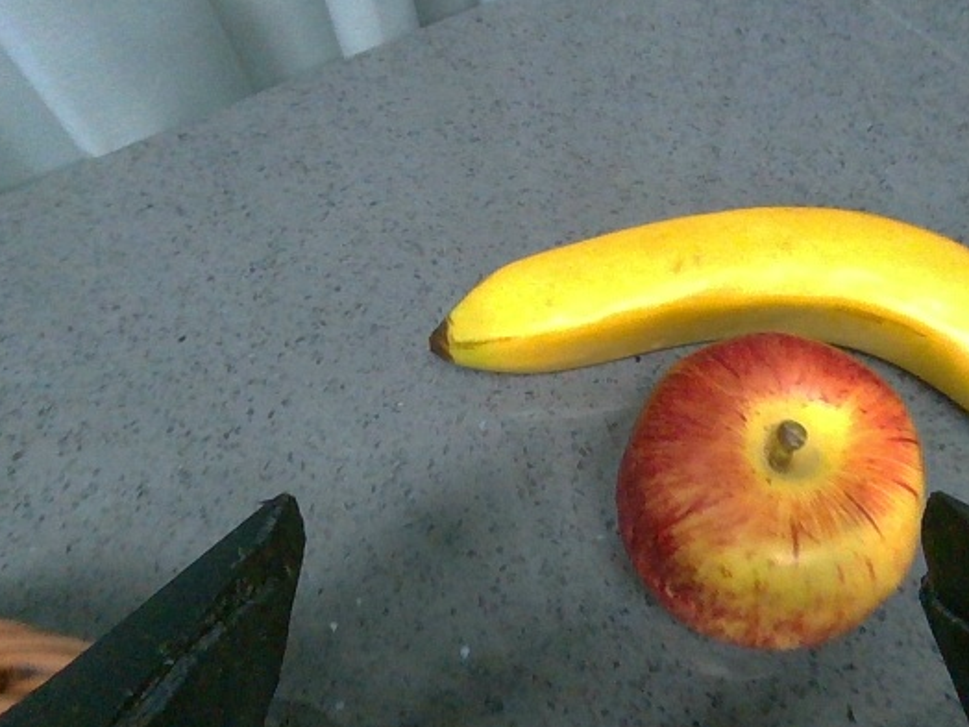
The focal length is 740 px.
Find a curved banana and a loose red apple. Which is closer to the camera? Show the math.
Curved banana: at (773, 293), depth ≈ 21.4 cm
Loose red apple: at (768, 487), depth ≈ 15.3 cm
Depths: 15.3 < 21.4
Closer: loose red apple
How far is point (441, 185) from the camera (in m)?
0.291
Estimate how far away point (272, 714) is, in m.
0.192
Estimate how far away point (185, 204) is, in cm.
29.5
